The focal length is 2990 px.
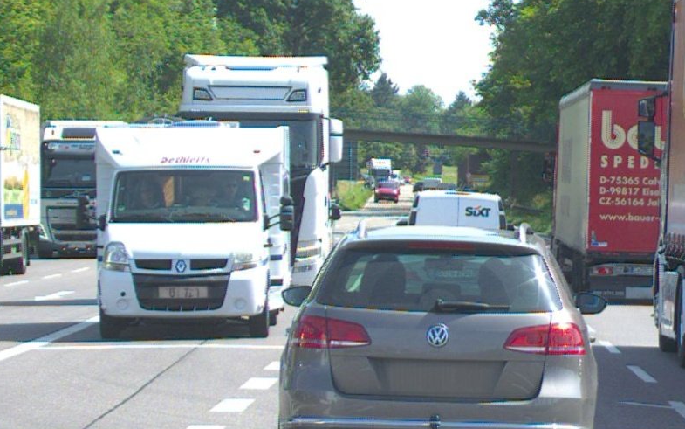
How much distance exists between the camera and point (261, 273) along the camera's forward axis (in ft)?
115

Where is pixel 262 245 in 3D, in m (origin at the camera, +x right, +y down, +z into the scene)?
(-0.93, 0.35, 35.04)

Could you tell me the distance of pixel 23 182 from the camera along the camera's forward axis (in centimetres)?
6539

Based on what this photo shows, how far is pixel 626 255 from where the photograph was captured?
53.6m

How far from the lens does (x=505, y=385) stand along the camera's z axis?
15.4 meters

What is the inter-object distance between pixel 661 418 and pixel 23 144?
43.9 m

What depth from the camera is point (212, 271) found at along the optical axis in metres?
34.8

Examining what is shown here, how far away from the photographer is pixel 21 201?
65347mm

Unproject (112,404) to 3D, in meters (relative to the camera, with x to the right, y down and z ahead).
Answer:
(-1.75, 1.43, 22.84)

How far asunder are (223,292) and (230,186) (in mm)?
5995

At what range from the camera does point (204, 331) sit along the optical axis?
34.8 m

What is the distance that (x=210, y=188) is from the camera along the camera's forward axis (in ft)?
134

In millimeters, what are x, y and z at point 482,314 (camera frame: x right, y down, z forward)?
(724, 510, 15402)

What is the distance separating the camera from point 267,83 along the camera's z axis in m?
48.7

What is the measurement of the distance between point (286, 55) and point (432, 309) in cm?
3468
